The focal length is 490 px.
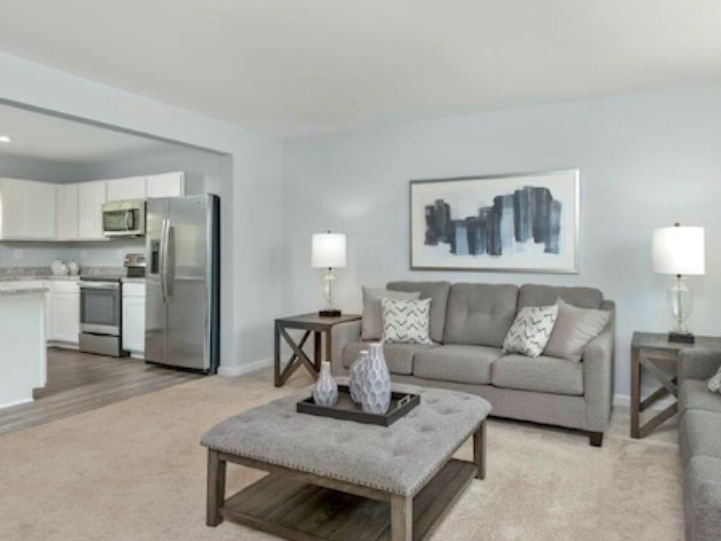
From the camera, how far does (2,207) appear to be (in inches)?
245

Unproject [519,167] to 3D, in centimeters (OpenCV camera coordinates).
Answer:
(133, -86, 396)

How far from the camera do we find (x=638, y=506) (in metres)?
2.15

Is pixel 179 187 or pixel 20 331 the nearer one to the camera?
pixel 20 331

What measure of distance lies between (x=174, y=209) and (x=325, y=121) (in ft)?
5.91

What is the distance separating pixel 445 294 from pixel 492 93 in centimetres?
163

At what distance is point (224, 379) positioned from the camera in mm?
4773

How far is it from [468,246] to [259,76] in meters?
2.12

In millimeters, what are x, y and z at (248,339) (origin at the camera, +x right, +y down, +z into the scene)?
(-1086, 678, 5041)

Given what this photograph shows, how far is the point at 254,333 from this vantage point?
5121mm

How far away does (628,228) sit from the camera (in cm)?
353

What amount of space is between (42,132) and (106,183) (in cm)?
116

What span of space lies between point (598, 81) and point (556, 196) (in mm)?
910

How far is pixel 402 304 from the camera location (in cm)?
390

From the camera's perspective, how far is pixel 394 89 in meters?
3.59

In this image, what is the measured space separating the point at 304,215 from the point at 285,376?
5.51ft

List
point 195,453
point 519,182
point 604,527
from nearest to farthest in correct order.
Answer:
point 604,527
point 195,453
point 519,182

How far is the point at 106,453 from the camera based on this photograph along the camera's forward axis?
9.93ft

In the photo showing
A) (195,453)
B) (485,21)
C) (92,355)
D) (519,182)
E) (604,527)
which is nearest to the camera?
(604,527)

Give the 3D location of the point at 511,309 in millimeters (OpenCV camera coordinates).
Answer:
(1168, 295, 3686)

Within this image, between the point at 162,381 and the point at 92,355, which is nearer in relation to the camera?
the point at 162,381

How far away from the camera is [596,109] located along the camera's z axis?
11.9 ft
